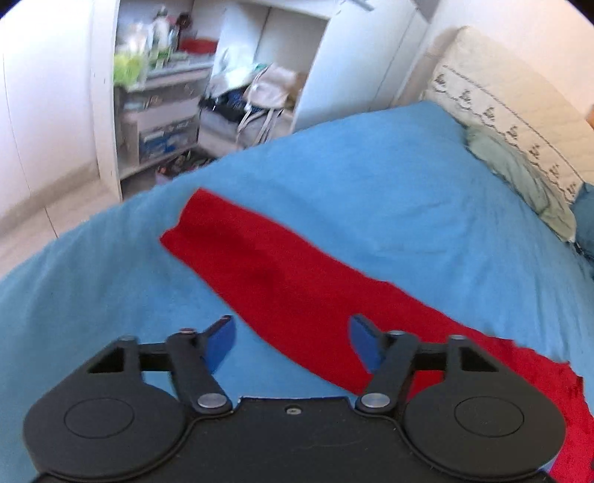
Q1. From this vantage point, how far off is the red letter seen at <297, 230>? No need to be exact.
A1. not in the image

Q2. Point to a red garment.
A2. <297, 282>

Q3. Point to a bed.
A3. <371, 193>

